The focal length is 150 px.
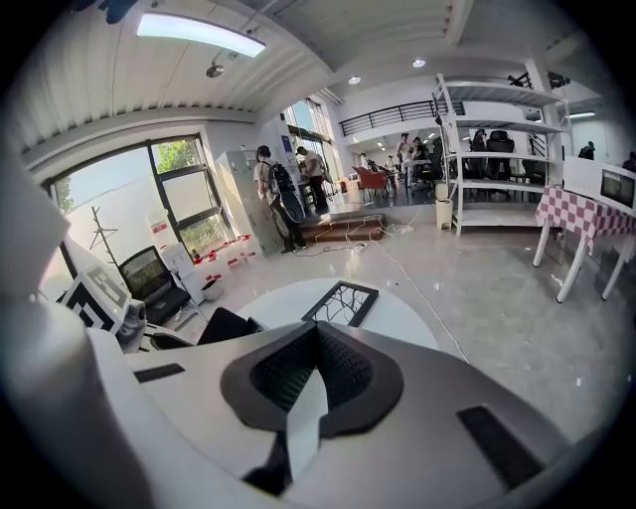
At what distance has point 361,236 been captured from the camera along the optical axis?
2.098 m

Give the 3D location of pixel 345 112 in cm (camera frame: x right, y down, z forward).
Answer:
(97.2, -527.6, 443.2)

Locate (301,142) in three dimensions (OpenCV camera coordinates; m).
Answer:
(-0.567, -3.455, 4.106)

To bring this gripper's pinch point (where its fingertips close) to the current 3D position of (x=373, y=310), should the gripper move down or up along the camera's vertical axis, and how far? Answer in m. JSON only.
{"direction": "down", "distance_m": 0.069}

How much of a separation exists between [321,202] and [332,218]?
1.112 meters

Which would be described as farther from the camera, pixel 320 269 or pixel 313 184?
pixel 313 184

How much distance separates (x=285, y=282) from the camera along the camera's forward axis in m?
1.643

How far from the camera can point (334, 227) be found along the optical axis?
8.423 feet

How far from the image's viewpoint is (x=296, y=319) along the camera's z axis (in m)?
0.327

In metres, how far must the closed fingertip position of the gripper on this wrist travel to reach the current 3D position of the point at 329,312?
0.218

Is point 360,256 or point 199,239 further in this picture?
point 199,239

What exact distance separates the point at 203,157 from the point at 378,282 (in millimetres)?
3323

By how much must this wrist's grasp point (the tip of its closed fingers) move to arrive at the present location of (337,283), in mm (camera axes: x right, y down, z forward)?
(53, 29, 275)

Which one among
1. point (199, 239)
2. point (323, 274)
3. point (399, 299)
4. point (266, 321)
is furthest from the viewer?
point (199, 239)

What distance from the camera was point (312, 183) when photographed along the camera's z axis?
3491mm

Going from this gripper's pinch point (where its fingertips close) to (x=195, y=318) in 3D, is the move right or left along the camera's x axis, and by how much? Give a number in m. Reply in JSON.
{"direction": "left", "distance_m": 1.441}

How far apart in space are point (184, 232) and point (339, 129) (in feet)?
19.872

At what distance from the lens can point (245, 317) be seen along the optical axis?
368 millimetres

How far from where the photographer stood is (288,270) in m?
1.878

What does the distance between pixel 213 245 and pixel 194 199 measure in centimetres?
86.4

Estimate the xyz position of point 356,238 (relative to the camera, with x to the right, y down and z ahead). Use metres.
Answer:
(0.532, -0.205, 2.139)

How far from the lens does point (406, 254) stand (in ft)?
5.009

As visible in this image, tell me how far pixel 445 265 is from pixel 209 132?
379.9 centimetres

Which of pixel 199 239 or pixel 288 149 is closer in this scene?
pixel 199 239

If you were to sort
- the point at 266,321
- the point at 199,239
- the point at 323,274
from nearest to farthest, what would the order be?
the point at 266,321
the point at 323,274
the point at 199,239

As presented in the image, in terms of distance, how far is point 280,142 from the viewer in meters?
3.160

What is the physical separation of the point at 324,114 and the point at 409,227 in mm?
5522
